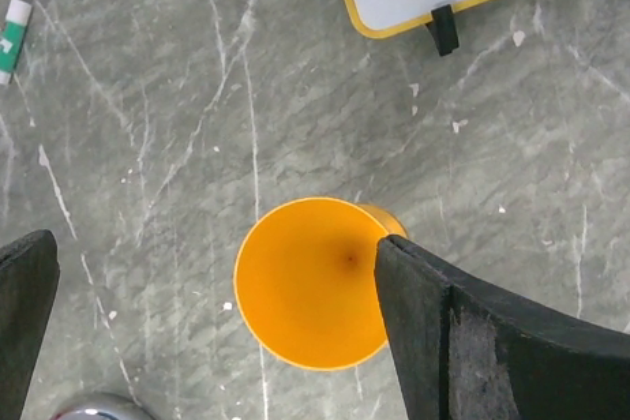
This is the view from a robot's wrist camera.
Q1. If the photo were rotated 360 degrees, which side would the green marker at (6,55) end up on, left or right?
A1. left

Q2. If this photo were rotated 180 degrees, which side would the green marker at (6,55) be on, left or right?
A2. right

